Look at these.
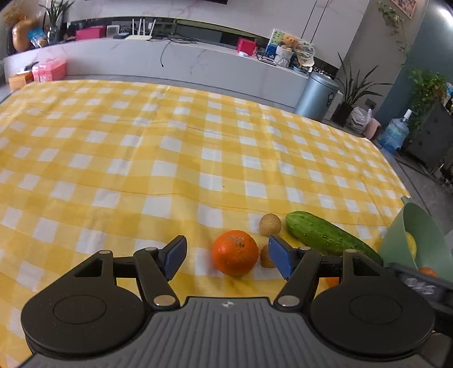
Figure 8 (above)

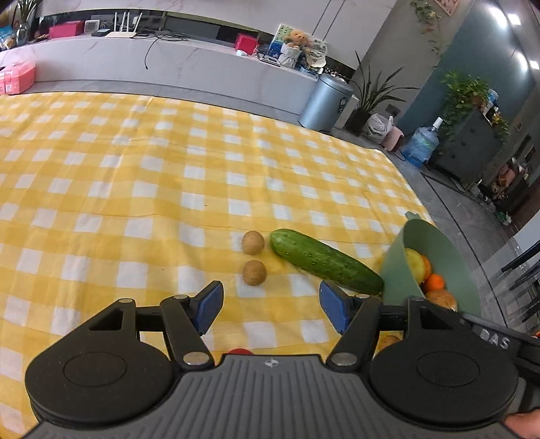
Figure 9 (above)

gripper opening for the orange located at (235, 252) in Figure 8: 44 millimetres
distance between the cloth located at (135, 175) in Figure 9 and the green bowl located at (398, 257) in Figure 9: 344 millimetres
